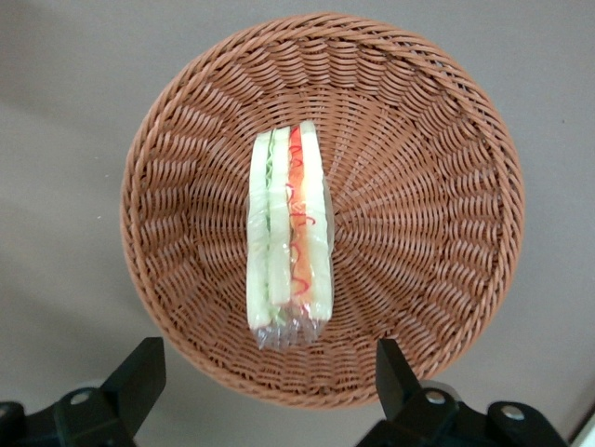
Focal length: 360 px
Between the point at column 40, row 64 and the point at column 255, row 427, which is further from where the shot was taken? Tell me briefly.
The point at column 255, row 427 is farther.

How far does the camera sit from the point at column 286, row 58? Tell me briefly.
9.9 inches, roughly.

I'm trying to tell which is farther from the camera, the point at column 572, row 283 or the point at column 153, row 162. Tell me briefly.
The farther one is the point at column 572, row 283.

I need the actual distance from the point at column 518, row 191 to the point at column 18, row 103, not the on-screen one. Tell me briefly.
15.7 inches or so.

What's the range from the camera to the point at column 518, row 191? Tell me briefly.
Its depth is about 9.7 inches.

